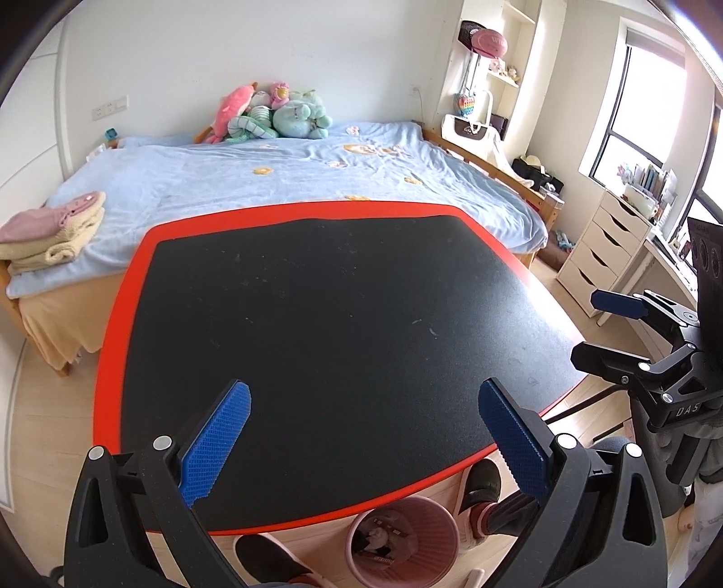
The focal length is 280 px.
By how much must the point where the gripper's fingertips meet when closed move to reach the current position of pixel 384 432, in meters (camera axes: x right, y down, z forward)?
(0.019, 0.087, 0.119)

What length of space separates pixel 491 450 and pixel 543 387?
131mm

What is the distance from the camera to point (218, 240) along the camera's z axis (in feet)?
1.350

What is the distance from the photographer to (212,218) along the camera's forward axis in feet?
1.500

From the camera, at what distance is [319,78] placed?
114.6 cm

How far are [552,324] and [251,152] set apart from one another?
1.165 metres

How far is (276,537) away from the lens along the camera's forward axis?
1.503ft

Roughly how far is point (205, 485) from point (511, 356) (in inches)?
14.75

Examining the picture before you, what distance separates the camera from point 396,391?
0.932 feet

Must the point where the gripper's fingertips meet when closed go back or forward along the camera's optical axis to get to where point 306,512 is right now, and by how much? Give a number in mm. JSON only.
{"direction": "forward", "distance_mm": 53}

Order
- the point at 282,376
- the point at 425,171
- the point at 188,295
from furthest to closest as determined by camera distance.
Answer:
the point at 425,171
the point at 188,295
the point at 282,376

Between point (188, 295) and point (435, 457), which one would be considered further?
point (188, 295)

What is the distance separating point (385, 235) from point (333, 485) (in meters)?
0.409

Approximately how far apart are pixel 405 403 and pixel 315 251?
26.9 cm

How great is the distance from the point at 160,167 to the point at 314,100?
813 mm

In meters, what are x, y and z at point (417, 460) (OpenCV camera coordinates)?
(0.050, 0.147, 0.233)

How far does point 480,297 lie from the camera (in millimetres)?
416

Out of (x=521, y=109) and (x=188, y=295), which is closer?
(x=188, y=295)

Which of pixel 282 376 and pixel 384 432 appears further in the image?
pixel 282 376

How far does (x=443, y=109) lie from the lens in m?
1.352

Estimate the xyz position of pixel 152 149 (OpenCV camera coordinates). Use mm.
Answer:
(-956, -705, 819)

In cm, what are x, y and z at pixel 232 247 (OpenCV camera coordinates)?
(-21.3, -9.4, 40.3)

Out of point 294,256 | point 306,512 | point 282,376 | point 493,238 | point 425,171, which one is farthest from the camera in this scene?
point 425,171

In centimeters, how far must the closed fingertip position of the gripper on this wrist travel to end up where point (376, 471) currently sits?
14.6

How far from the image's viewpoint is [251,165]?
837 mm

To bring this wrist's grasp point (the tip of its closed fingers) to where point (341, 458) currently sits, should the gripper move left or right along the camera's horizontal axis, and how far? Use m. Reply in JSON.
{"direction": "left", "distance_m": 0.021}

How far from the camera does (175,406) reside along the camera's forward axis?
0.221m
